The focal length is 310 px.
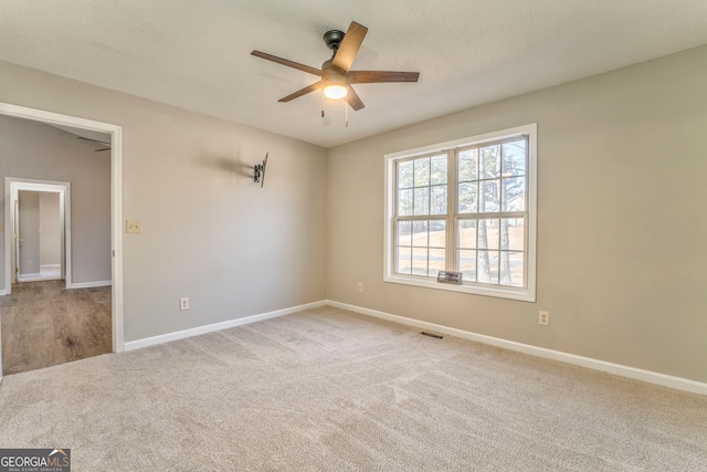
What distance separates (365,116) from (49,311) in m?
5.19

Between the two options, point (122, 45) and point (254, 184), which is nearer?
point (122, 45)

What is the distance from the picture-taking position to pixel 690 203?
2199 mm

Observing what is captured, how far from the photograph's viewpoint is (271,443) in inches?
65.7

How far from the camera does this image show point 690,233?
2199 millimetres

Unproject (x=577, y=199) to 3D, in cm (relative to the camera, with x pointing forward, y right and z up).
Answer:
(266, 194, 32)

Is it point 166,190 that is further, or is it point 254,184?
point 254,184

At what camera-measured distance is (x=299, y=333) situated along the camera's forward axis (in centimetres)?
347

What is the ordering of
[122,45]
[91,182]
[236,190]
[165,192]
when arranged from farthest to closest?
[91,182], [236,190], [165,192], [122,45]

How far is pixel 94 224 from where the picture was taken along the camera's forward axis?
6.57 m

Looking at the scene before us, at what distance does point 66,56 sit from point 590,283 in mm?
4540

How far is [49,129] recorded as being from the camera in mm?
5812

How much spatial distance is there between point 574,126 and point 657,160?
637 millimetres

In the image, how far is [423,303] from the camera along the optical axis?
12.0 feet

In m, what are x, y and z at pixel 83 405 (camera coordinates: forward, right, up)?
(2.01, -1.77, -1.11)

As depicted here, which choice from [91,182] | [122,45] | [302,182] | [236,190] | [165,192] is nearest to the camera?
[122,45]

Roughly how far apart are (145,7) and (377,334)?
3.30 meters

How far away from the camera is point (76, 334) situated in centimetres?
344

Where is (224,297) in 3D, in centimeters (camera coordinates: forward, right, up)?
(366, -153, -74)

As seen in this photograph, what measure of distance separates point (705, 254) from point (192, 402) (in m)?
3.68

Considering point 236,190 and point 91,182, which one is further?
point 91,182

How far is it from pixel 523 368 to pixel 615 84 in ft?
8.02

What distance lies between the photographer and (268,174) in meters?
4.07
